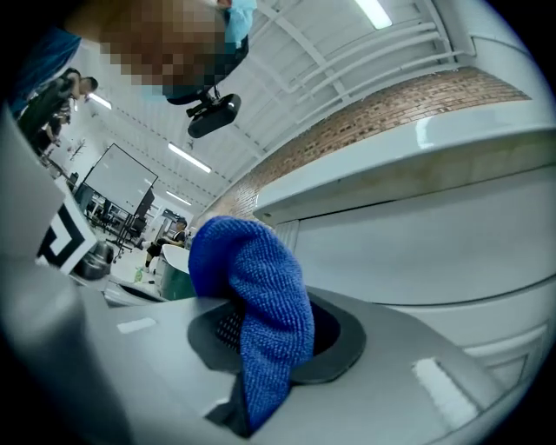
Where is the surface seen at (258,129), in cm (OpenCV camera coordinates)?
(-38.6, -172.5, 214.2)

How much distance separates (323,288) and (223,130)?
3023mm

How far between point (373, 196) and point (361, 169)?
1.35 inches

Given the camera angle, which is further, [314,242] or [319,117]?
[319,117]

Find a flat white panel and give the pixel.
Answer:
[417, 253]

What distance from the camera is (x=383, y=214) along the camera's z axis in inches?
4.18

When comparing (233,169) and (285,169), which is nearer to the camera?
(285,169)

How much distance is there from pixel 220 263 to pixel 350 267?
0.110m

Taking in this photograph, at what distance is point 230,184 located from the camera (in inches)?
138.86

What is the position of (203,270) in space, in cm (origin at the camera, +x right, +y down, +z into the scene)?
(-5.2, 3.4, 8.0)

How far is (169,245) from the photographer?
1.471 metres

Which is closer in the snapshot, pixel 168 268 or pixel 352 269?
pixel 352 269

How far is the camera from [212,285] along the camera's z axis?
82 mm

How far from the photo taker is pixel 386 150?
3.19 inches

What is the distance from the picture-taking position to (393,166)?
0.255ft

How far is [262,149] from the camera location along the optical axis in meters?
2.544

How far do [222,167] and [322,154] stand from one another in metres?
3.105

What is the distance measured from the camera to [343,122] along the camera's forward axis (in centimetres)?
101.2
